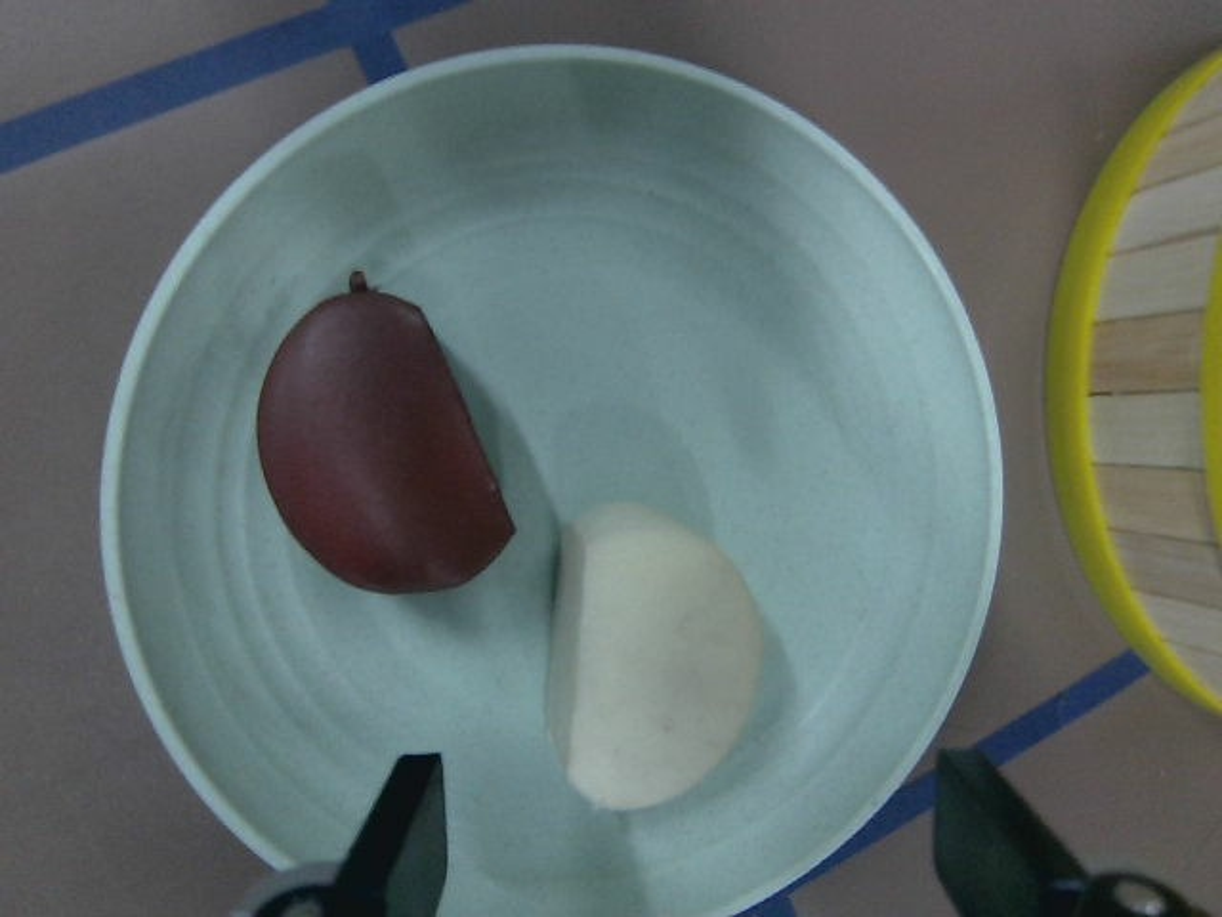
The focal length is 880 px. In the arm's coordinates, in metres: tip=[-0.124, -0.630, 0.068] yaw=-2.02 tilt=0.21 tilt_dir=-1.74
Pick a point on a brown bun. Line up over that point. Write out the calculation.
Brown bun: at (373, 459)
Spot straight below the gripper: (652, 733)
Gap right in the picture ≈ -0.055 m
Gap up in the picture ≈ 0.059 m
Picture right, in the arm's axes = (cos(yaw), sin(yaw)) = (cos(-2.02), sin(-2.02)) = (-0.434, -0.901)
Picture up, in the arm's axes = (-sin(yaw), cos(yaw)) = (0.901, -0.434)
Move = gap right × picture right + gap up × picture up = -0.055 × (-0.434, -0.901) + 0.059 × (0.901, -0.434) = (0.077, 0.024) m
Target = tip + move = (-0.124, -0.630) + (0.077, 0.024) = (-0.047, -0.606) m
Length of the move = √(0.077² + 0.024²) = 0.081 m
Lined up already (within 0.02 m)? 0.081 ≥ 0.02, so no
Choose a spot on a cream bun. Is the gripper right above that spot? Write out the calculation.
Cream bun: at (652, 660)
Spot straight below the gripper: (652, 733)
Gap right in the picture ≈ -0.001 m
Gap up in the picture ≈ 0.015 m
Picture right, in the arm's axes = (cos(yaw), sin(yaw)) = (cos(-2.02), sin(-2.02)) = (-0.434, -0.901)
Picture up, in the arm's axes = (-sin(yaw), cos(yaw)) = (0.901, -0.434)
Move = gap right × picture right + gap up × picture up = -0.001 × (-0.434, -0.901) + 0.015 × (0.901, -0.434) = (0.014, -0.006) m
Target = tip + move = (-0.124, -0.630) + (0.014, -0.006) = (-0.110, -0.636) m
Length of the move = √(0.014² + (-0.006)²) = 0.015 m
Lined up (within 0.02 m)? 0.015 < 0.02, so yes
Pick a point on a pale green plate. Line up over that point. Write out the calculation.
Pale green plate: at (764, 289)
Spot straight below the gripper: (652, 733)
Gap right in the picture ≈ 0.036 m
Gap up in the picture ≈ 0.097 m
Picture right, in the arm's axes = (cos(yaw), sin(yaw)) = (cos(-2.02), sin(-2.02)) = (-0.434, -0.901)
Picture up, in the arm's axes = (-sin(yaw), cos(yaw)) = (0.901, -0.434)
Move = gap right × picture right + gap up × picture up = 0.036 × (-0.434, -0.901) + 0.097 × (0.901, -0.434) = (0.072, -0.075) m
Target = tip + move = (-0.124, -0.630) + (0.072, -0.075) = (-0.052, -0.705) m
Length of the move = √(0.072² + (-0.075)²) = 0.104 m
Lined up already (within 0.02 m)? 0.104 ≥ 0.02, so no
